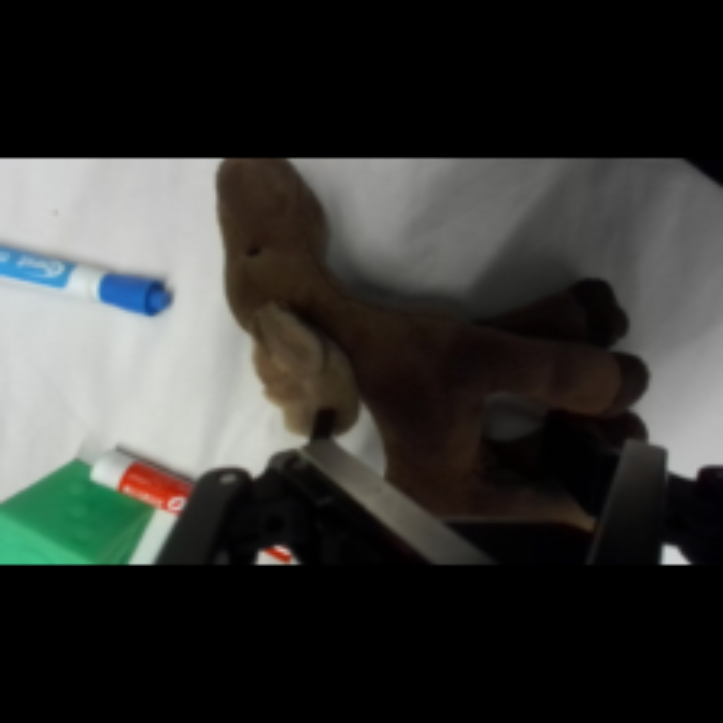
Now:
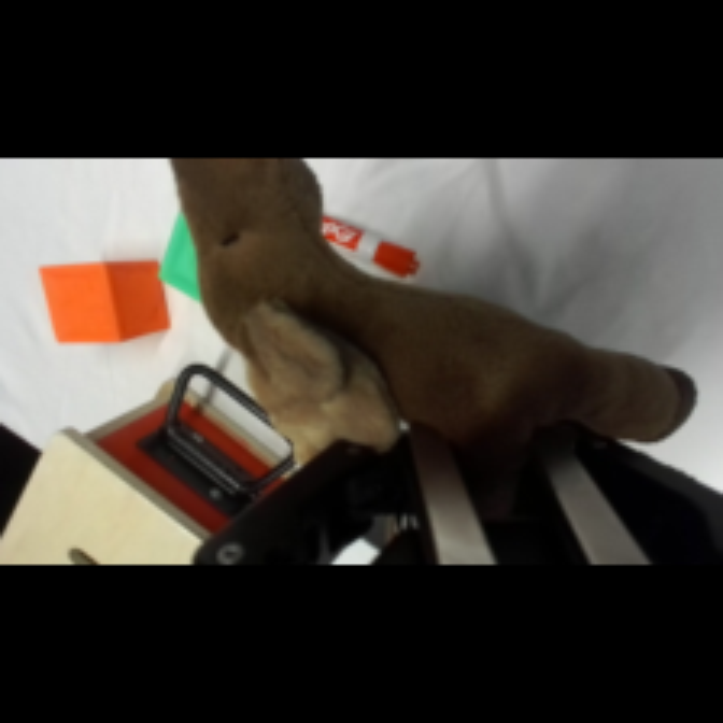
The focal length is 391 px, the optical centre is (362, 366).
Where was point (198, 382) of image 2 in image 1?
out of view
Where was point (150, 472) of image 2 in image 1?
out of view
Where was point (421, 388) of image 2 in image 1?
moved
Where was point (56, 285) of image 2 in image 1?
out of view
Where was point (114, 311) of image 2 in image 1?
out of view
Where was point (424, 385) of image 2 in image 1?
moved
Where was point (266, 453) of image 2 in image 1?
out of view
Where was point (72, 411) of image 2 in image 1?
out of view
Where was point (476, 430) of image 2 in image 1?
moved
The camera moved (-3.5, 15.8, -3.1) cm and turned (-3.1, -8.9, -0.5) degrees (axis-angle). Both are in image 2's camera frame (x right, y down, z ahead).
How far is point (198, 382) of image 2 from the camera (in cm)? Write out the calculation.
Match in image 1: out of view, so can't triangulate
Depth ≈ 32.4 cm
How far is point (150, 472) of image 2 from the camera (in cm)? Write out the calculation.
Match in image 1: out of view, so can't triangulate
Depth ≈ 25.1 cm
